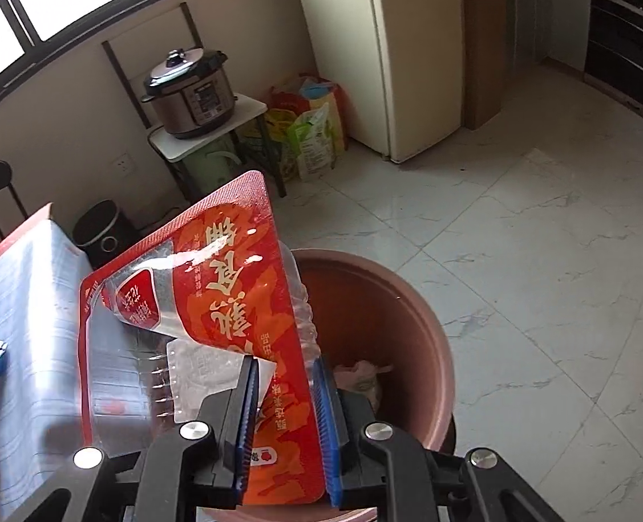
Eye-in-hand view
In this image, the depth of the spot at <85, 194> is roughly 123.8 centimeters.
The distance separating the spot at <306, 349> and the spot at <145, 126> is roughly 148.4 centimeters.
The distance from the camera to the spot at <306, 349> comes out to 11.0 centimeters.
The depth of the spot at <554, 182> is 130.2 centimeters.
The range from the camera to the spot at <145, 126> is 126.3 centimeters.
